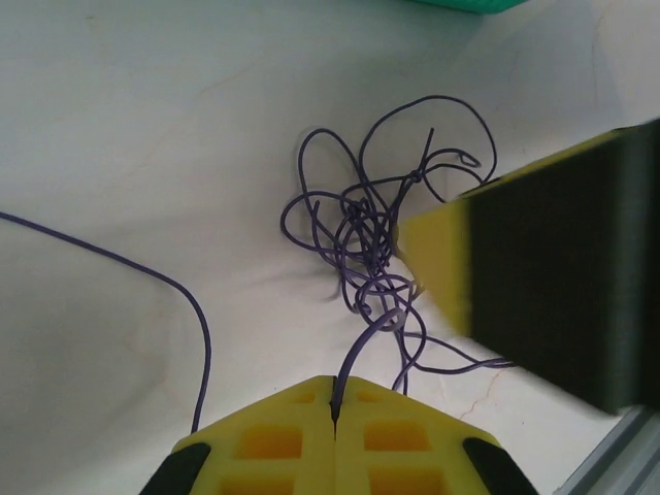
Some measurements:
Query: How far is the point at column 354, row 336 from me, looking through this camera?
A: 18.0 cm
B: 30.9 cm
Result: A: 18.0 cm
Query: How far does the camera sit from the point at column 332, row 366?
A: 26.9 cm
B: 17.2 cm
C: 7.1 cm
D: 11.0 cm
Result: B: 17.2 cm
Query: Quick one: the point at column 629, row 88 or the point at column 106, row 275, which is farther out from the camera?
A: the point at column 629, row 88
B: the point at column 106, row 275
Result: A: the point at column 629, row 88
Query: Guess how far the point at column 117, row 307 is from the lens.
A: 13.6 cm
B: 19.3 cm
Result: A: 13.6 cm
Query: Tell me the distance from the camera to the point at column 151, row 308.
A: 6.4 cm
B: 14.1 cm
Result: B: 14.1 cm
